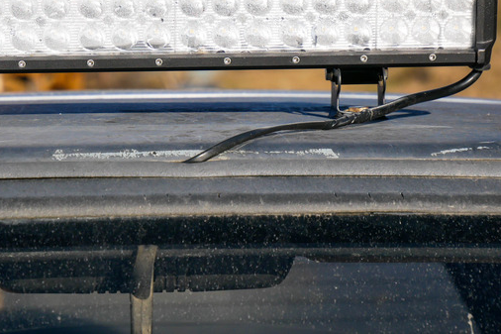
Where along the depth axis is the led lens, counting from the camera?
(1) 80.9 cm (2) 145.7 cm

1

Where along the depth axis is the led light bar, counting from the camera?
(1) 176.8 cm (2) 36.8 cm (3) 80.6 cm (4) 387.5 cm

3

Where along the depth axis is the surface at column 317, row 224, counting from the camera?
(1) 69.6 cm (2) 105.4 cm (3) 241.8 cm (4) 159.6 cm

1

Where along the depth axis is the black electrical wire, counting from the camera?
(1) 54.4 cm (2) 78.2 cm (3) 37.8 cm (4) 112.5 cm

2

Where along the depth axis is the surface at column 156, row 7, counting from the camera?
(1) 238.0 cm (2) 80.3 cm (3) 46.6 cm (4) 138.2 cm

2

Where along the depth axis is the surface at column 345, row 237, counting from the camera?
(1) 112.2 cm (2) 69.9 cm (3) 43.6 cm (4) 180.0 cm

2

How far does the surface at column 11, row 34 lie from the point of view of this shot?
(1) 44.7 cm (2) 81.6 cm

2

